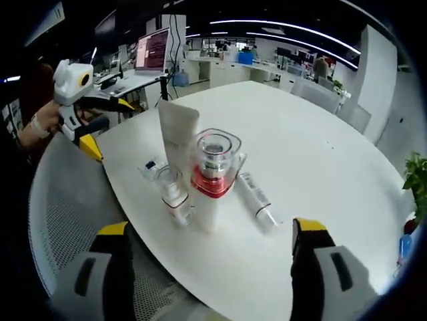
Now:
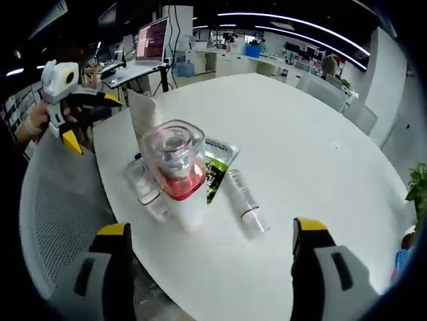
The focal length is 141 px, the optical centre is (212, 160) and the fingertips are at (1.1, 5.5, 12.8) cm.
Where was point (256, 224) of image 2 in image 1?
[270, 220]
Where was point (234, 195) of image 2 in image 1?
[247, 195]
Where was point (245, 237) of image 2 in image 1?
[260, 231]
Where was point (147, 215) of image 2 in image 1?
[171, 218]
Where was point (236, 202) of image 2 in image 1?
[250, 202]
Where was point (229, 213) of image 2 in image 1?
[244, 212]
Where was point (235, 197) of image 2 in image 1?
[248, 197]
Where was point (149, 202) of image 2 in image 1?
[177, 205]
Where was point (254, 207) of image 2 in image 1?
[266, 204]
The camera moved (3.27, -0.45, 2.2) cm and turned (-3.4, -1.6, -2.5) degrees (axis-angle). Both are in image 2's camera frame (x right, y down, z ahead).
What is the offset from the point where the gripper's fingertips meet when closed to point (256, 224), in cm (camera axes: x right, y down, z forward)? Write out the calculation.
In image 1: (270, 220)
Lens distortion: too large to triangulate
Estimated depth ~ 18.3 cm
Right of the camera ~ 6.5 cm
Down from the camera ~ 9.5 cm
Offset = (right, down, depth) - fingertips = (6.5, 9.5, 18.3) - (1.1, 5.5, 12.8) = (5.4, 4.0, 5.5) cm
Would closing now pinch that exact spot? no
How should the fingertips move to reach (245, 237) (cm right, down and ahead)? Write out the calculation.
In image 1: (260, 231)
Lens distortion: too large to triangulate
Estimated depth ~ 19.0 cm
Right of the camera ~ 5.2 cm
Down from the camera ~ 11.9 cm
Offset = (right, down, depth) - fingertips = (5.2, 11.9, 19.0) - (1.1, 5.5, 12.8) = (4.1, 6.4, 6.2) cm
Would closing now pinch that exact spot? no
